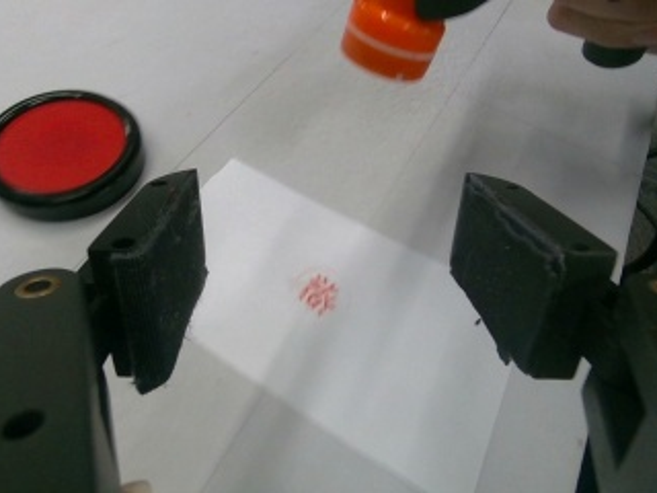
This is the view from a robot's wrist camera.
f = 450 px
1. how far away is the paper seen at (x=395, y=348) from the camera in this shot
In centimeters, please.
About 18 centimeters
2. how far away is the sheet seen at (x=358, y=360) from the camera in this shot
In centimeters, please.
About 17 centimeters
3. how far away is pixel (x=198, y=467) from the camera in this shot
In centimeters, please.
About 14 centimeters
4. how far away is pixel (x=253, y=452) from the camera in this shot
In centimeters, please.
About 15 centimeters
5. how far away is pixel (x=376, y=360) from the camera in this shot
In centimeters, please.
About 17 centimeters
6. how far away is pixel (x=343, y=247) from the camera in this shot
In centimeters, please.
About 20 centimeters
